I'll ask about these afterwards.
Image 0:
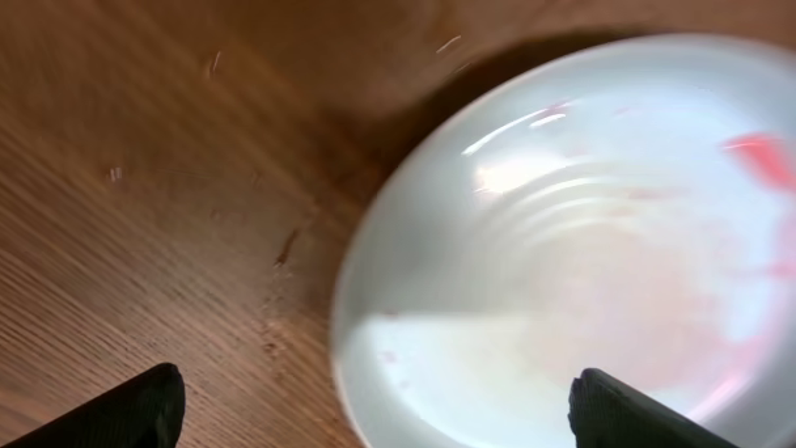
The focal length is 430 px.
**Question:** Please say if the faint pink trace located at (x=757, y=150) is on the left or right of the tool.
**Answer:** right

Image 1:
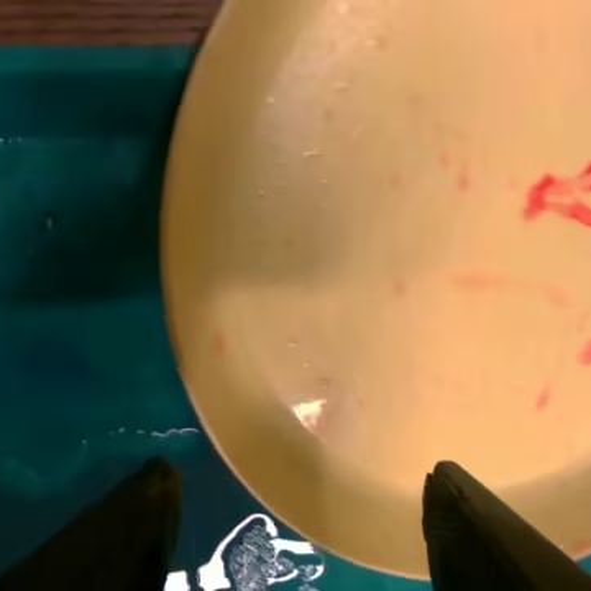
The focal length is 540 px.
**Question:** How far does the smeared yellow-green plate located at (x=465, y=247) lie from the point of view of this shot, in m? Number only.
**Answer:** 0.137

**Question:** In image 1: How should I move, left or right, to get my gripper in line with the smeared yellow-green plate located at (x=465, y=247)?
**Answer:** right

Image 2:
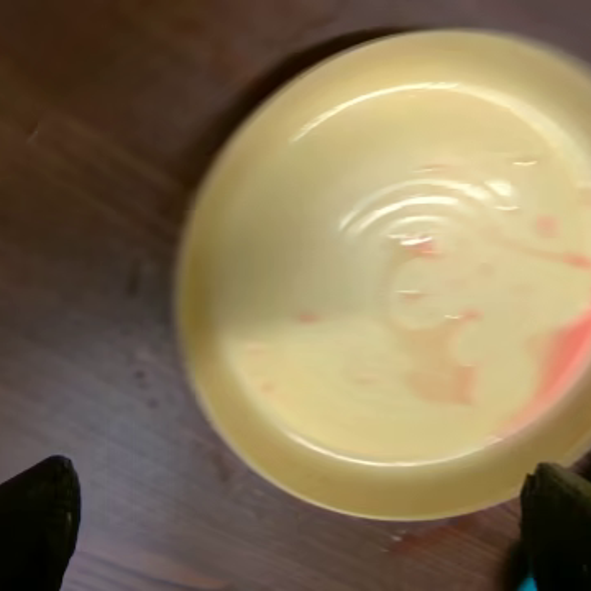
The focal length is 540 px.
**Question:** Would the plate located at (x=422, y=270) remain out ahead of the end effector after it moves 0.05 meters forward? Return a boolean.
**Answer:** True

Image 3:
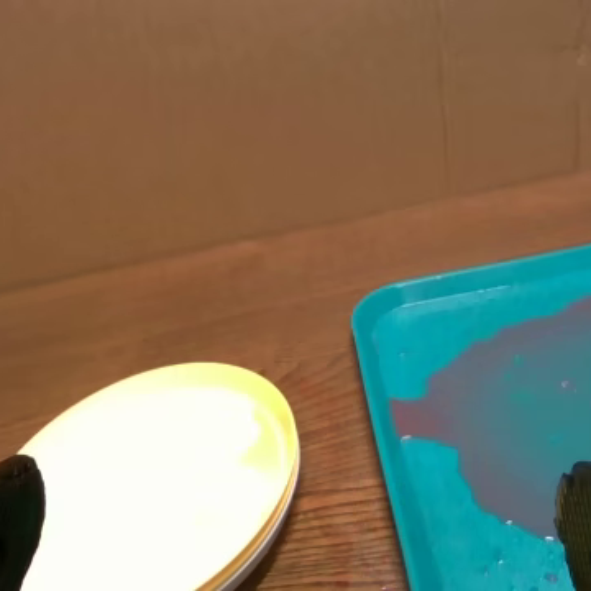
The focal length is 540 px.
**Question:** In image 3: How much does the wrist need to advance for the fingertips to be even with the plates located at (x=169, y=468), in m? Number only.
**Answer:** 0.174

